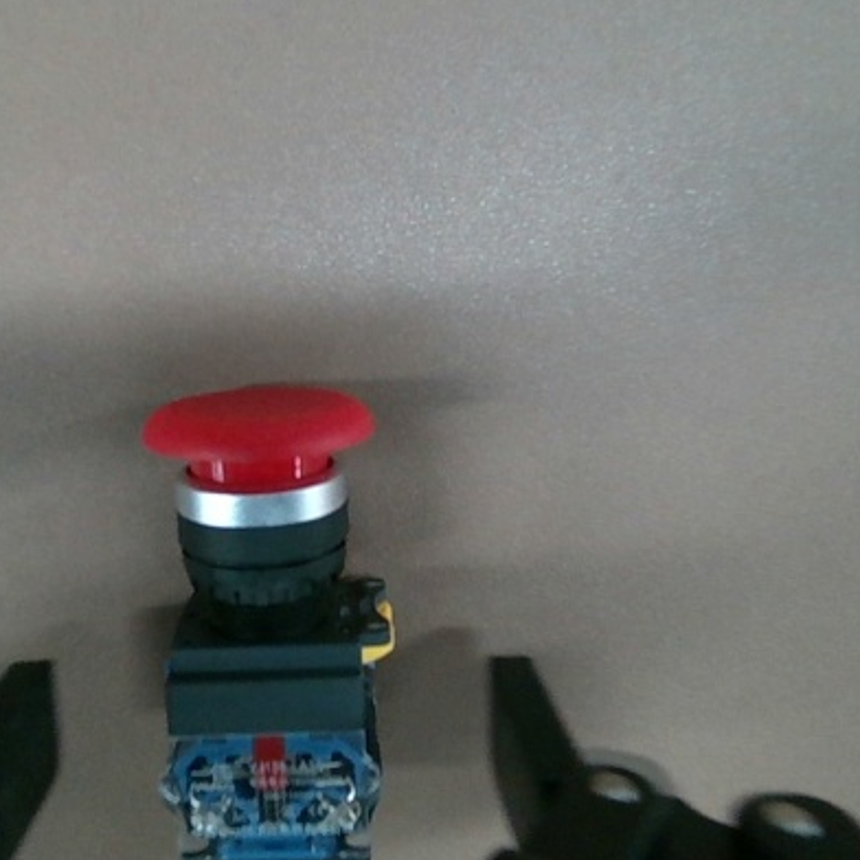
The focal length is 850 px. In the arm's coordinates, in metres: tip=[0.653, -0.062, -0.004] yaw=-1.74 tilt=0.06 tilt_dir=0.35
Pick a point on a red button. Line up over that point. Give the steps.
Red button: pixel (257, 437)
Going straight down, the gripper lands at: (272, 683)
Offset right in the image: about -0.001 m
Offset up in the image: about 0.051 m
Image right, in the arm's axes = (cos(yaw), sin(yaw)) = (cos(-1.74), sin(-1.74)) = (-0.168, -0.986)
Image up, in the arm's axes = (-sin(yaw), cos(yaw)) = (0.986, -0.168)
Move = offset right * image right + offset up * image up = -0.001 * (-0.168, -0.986) + 0.051 * (0.986, -0.168) = (0.050, -0.008) m
New position = tip + move = (0.653, -0.062) + (0.050, -0.008) = (0.703, -0.070) m
Distance to move = sqrt(0.050^2 + (-0.008)^2) = 0.051 m
Lined up before moving (within 0.02 m)? 0.051 >= 0.02, so no
